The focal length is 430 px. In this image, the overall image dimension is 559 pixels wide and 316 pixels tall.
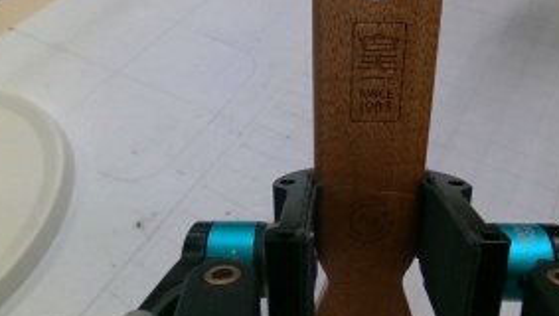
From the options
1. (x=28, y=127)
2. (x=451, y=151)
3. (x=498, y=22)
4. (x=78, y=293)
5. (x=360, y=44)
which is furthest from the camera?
(x=498, y=22)

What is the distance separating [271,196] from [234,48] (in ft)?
0.49

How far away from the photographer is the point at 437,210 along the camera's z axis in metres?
0.08

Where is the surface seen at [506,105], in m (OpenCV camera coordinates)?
(0.158, -0.037, 0.285)

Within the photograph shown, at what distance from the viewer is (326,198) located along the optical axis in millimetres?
90

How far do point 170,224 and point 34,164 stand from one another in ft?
0.33

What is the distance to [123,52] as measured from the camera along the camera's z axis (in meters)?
0.37

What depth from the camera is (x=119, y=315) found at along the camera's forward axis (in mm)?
227

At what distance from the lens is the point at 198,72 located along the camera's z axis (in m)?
0.34

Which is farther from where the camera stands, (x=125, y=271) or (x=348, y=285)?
(x=125, y=271)

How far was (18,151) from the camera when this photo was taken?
29.6 cm

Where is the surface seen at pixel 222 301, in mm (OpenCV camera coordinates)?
(-8, 21, 64)

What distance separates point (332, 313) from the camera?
0.312 ft

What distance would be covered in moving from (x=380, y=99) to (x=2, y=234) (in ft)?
0.82

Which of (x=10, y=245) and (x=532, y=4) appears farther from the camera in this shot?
(x=532, y=4)

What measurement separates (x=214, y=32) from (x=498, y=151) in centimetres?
24.5

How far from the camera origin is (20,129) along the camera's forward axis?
0.31 meters

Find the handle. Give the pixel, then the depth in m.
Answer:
[380,97], 0.083 m
